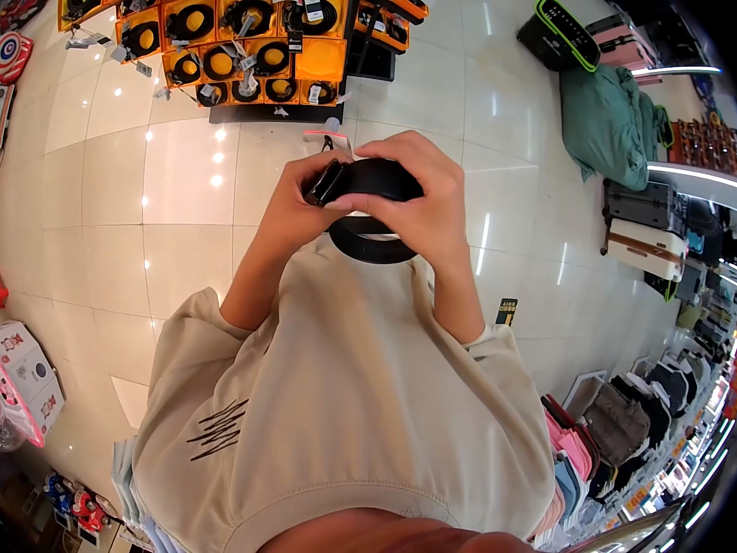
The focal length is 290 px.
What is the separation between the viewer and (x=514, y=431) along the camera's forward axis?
0.24 metres

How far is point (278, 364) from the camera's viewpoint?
243 millimetres

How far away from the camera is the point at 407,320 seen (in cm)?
38.5

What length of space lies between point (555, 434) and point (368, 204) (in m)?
1.78

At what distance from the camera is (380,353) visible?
29.7cm

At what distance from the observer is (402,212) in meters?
0.24

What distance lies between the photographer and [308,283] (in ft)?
1.33

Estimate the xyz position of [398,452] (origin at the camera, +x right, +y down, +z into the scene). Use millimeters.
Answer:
(27, 136, 191)

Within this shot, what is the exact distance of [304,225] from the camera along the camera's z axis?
26.4cm

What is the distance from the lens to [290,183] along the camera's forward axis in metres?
0.25

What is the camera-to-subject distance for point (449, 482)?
17.4 cm

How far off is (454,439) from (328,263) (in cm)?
32.6

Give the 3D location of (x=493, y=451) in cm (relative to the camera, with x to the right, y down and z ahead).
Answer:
(12.3, 16.1, 21.2)

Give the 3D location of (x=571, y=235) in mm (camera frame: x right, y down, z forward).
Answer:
(1542, -312, 1723)
